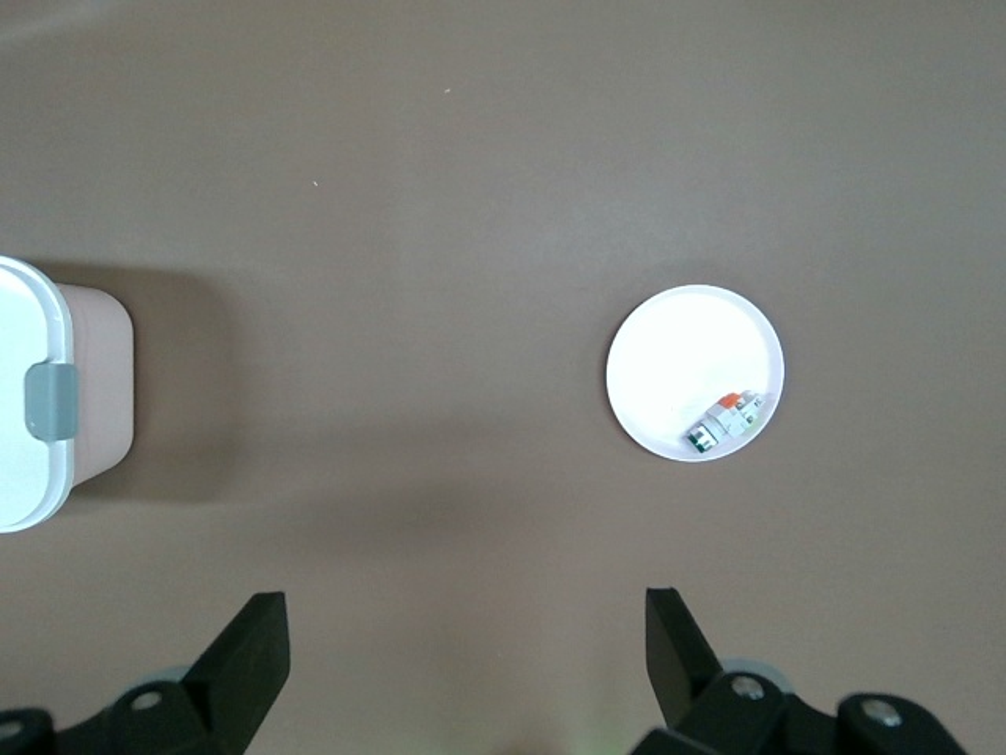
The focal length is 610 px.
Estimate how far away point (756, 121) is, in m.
0.623
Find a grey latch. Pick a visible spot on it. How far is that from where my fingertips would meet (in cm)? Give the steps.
Where the fingertips would meet: at (466, 601), depth ≈ 16.4 cm
Grey latch: at (51, 398), depth ≈ 50.0 cm
Ahead = object depth − fingertip depth = 50.0 − 16.4 = 33.6 cm
Right of the fingertips ≈ -36.8 cm
Down from the fingertips ≈ -4.4 cm
Total distance = √(ahead² + right² + down²) = √(33.6² + (-36.8)² + (-4.4)²) = 50.0 cm
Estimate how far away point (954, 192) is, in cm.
62.7
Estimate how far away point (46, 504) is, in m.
0.517
